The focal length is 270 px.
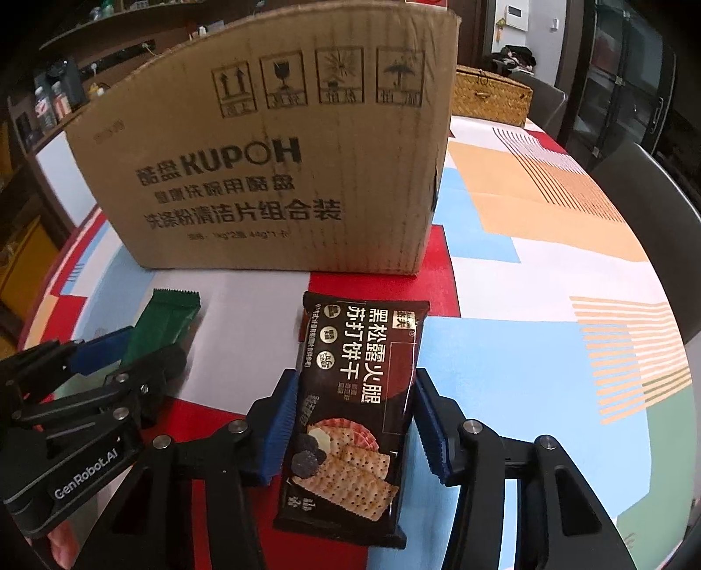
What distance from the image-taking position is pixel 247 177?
115 mm

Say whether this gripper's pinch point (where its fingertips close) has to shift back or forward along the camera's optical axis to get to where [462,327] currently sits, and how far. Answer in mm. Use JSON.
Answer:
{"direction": "forward", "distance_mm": 28}

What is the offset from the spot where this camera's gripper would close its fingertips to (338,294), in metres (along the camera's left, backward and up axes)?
(0.011, -0.043, 0.041)

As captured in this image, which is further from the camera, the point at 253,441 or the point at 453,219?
the point at 453,219

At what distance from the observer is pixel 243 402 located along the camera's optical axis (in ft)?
0.447

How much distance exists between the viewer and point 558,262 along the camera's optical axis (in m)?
0.185

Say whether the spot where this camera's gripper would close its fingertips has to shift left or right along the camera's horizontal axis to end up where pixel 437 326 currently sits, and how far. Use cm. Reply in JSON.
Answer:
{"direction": "right", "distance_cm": 4.9}

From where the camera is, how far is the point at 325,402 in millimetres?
104

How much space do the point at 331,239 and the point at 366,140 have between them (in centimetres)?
6.5

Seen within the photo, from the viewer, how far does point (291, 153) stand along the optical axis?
0.341 feet

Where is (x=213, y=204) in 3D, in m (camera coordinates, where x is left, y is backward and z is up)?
(0.079, -0.130, 0.055)

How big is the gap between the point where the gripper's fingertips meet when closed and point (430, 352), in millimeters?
48

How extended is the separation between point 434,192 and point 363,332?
73mm

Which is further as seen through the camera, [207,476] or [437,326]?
[437,326]

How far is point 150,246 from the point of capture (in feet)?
0.533

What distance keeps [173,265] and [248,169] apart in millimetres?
125

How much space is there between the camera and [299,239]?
15.2cm

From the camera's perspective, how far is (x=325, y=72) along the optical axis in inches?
2.83

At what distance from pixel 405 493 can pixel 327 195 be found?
5.96 inches

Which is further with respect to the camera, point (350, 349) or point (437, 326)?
point (437, 326)

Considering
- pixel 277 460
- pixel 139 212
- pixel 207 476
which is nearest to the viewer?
pixel 207 476

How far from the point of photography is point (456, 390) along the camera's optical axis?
0.136m

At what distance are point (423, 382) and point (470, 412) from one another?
0.051m

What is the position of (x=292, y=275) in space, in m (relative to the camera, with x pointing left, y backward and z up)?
(0.042, -0.182, 0.019)

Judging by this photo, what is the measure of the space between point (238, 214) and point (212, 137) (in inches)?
1.98

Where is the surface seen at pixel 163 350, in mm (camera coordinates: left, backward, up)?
(100, -115, -25)

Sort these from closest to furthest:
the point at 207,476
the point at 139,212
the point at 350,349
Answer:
the point at 207,476
the point at 350,349
the point at 139,212
